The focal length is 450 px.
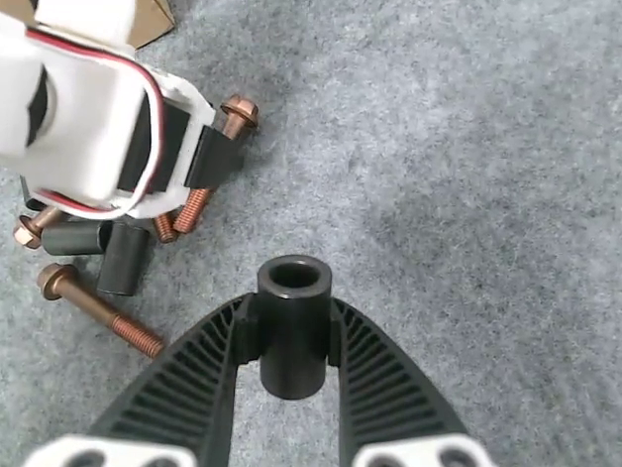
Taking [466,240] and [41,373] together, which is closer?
[466,240]

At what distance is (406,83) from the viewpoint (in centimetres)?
22.7

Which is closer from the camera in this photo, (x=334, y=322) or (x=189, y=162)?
(x=334, y=322)

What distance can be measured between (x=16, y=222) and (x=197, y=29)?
15.2 centimetres

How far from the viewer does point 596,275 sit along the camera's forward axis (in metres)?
0.188

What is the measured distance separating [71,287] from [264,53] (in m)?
0.160

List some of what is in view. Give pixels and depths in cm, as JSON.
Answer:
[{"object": "black sleeve", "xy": [292, 328], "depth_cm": 10.9}]

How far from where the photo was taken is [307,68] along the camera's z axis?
0.241 metres

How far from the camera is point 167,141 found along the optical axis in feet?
0.515

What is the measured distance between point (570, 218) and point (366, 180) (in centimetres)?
9.2

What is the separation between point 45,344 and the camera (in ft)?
0.771

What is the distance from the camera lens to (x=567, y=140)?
203 millimetres

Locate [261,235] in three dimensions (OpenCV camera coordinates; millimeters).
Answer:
(-25, 1, 224)

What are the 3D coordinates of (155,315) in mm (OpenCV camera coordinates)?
(-78, 41, 226)

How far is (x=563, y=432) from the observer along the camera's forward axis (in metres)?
0.177

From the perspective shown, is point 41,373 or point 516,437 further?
point 41,373

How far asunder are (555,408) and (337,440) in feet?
0.297

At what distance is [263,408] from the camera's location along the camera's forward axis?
0.204 metres
